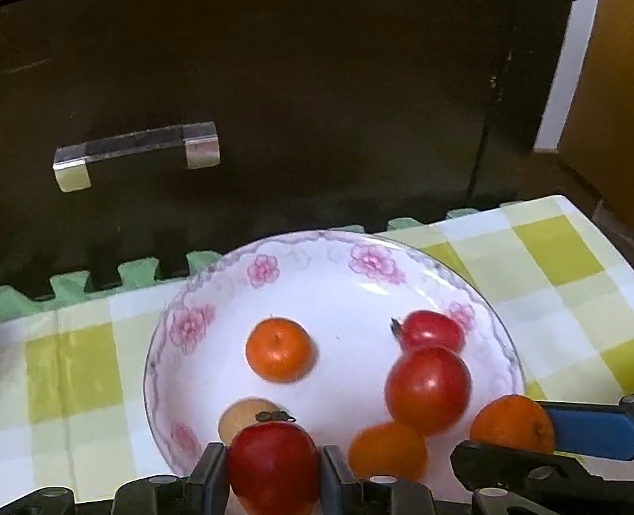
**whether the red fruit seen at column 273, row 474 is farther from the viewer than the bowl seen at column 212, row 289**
No

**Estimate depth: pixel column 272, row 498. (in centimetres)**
13.0 centimetres

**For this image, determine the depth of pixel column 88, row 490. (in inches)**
8.0 inches

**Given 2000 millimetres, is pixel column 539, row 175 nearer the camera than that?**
Yes

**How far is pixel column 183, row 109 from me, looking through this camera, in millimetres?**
263 millimetres

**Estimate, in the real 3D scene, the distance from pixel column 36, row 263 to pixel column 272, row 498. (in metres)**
0.241 metres

